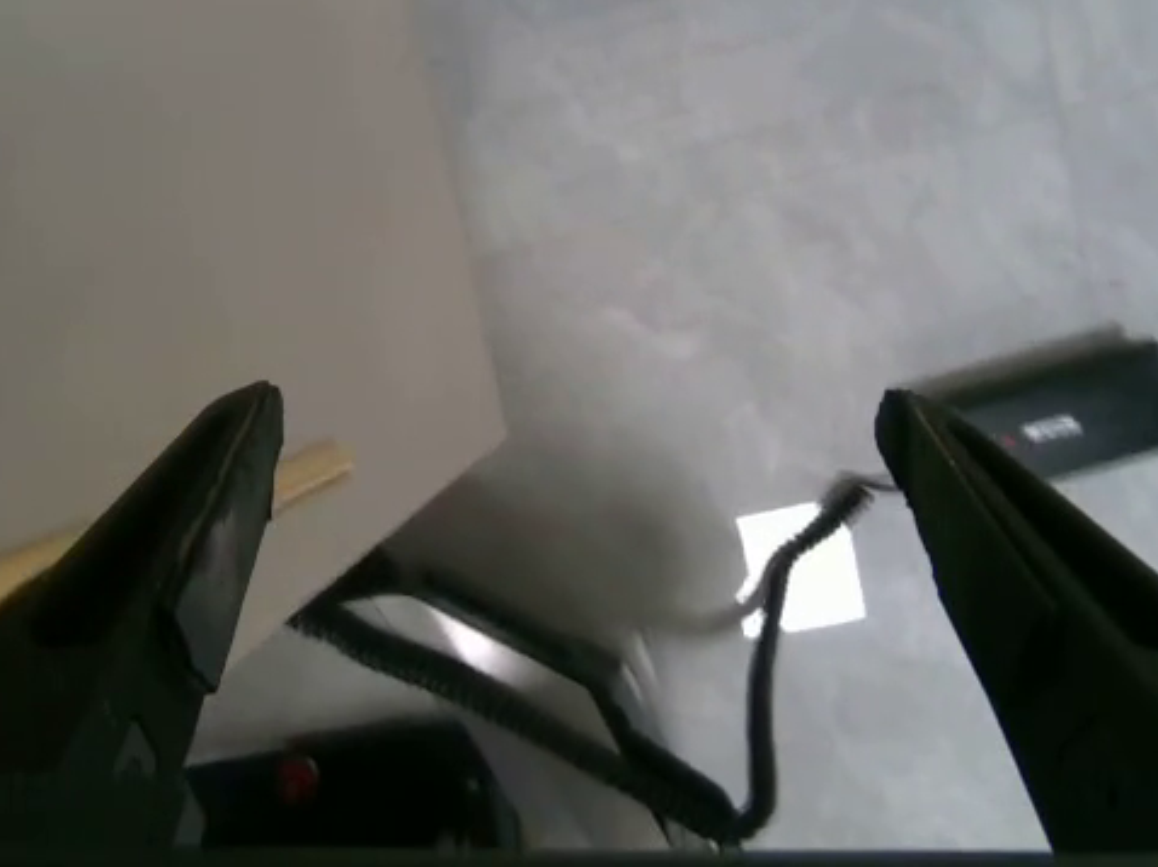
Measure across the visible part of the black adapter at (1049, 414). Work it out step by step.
Actual size ≈ 10.7 cm
Opposite edges: (1032, 350), (1066, 474)
Apparent size = sqrt((1066 - 1032)^2 + (474 - 350)^2) = 129 px
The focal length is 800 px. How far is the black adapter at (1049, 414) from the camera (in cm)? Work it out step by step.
Depth = focal length * actual size / apparent size = 800 * 10.7 / 129 = 66.4 cm
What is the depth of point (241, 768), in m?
0.557
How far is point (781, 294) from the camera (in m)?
0.695
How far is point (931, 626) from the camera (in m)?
0.724
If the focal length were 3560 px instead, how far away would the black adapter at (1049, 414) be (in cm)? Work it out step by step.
Depth = focal length * actual size / apparent size = 3560 * 10.7 / 129 = 295.3 cm
